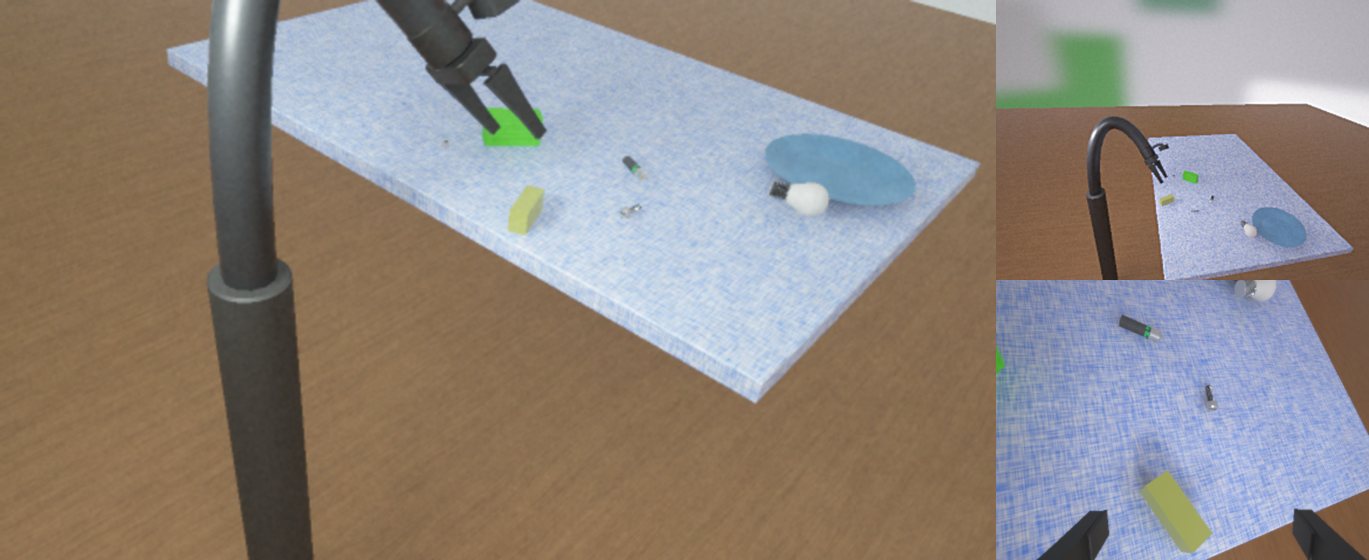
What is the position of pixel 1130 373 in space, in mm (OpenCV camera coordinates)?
(-60, -54, 297)

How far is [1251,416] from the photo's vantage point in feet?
1.08

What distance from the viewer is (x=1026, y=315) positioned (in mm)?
287

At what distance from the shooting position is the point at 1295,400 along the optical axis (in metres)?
0.37

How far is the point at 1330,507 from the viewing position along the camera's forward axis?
128.3 centimetres

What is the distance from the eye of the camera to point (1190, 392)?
313mm

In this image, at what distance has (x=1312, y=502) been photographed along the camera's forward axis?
0.30 m

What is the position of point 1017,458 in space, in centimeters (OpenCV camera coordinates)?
(-14.1, 3.4, 22.5)

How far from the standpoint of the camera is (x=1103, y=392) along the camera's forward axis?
277 millimetres

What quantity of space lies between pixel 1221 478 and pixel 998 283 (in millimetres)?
321

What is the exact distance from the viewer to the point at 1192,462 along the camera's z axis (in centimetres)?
27.4

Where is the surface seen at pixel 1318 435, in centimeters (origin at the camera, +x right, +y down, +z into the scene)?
(20.4, 2.4, 35.4)

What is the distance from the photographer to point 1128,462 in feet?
0.83
